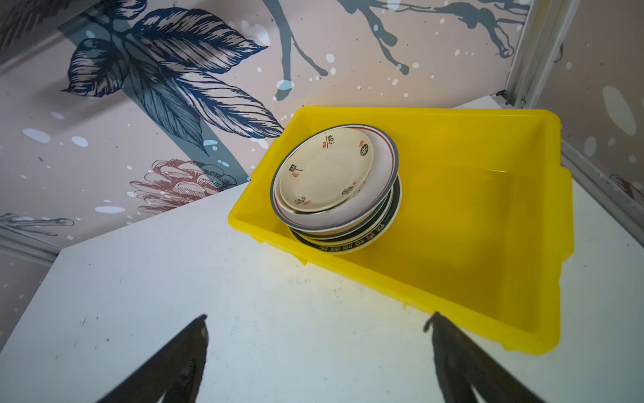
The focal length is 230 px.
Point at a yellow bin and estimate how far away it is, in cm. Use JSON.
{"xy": [473, 249], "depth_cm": 29.1}
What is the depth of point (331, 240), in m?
0.30
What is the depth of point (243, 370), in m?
0.31
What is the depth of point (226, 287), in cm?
38.9
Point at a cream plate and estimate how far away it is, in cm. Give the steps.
Position in the image: (325, 171)
Endpoints: (282, 199), (370, 140)
Size in the image = √((370 - 282)² + (199 - 140)²) = 106 px
True size ≈ 15.4 cm
Depth = focal length · true size / size in the image = 230 · 15.4 / 106 = 33.4 cm
